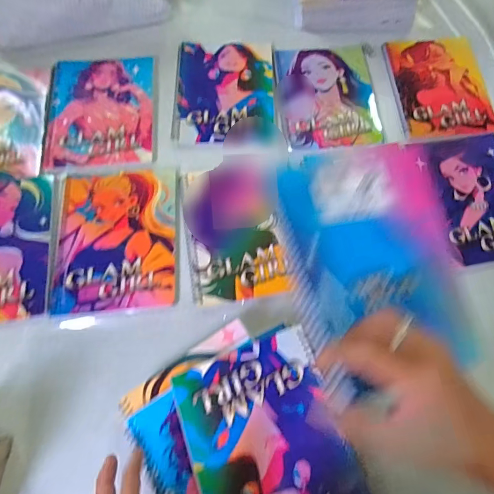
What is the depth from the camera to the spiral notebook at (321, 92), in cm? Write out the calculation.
Edges: (277, 97), (374, 97)
True size parallel to the image plane ≈ 15.3 cm
Size in pixels = 374 − 277 = 97 px
Focal length ≈ 370 px
Depth = focal length × true size / size in pixels = 370 × 15.3 / 97 = 58.4 cm
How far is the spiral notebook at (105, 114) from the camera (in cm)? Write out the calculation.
Edges: (45, 115), (154, 115)
True size parallel to the image plane ≈ 16.3 cm
Size in pixels = 154 − 45 = 109 px
Depth = focal length × true size / size in pixels = 370 × 16.3 / 109 = 55.3 cm
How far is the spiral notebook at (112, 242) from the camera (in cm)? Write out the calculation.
Edges: (112, 174), (112, 310)
True size parallel to the image plane ≈ 17.6 cm
Size in pixels = 310 − 174 = 136 px
Depth = focal length × true size / size in pixels = 370 × 17.6 / 136 = 47.9 cm
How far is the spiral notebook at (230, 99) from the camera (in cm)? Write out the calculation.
Edges: (222, 45), (222, 143)
True size parallel to the image plane ≈ 15.2 cm
Size in pixels = 143 − 45 = 98 px
Depth = focal length × true size / size in pixels = 370 × 15.2 / 98 = 57.4 cm
